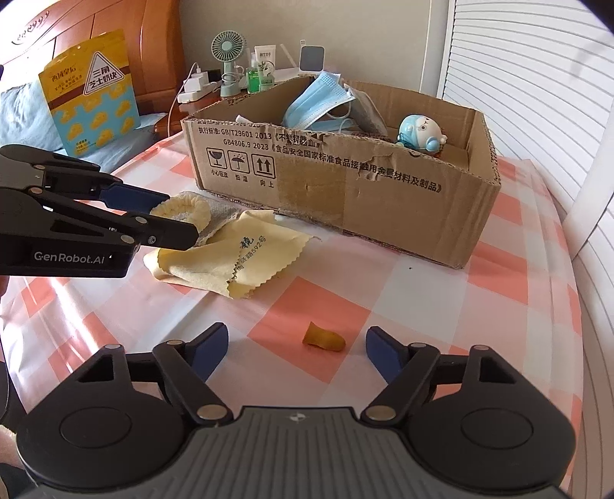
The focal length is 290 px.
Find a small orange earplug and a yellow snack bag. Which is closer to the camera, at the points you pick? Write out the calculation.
Small orange earplug: pixel (324, 337), depth ≈ 15.8 cm
Yellow snack bag: pixel (89, 96), depth ≈ 49.3 cm
Compare the depths: 15.8 < 49.3
Closer: small orange earplug
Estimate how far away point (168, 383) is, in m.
0.068
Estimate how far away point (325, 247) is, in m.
0.212
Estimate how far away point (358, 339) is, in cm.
16.1
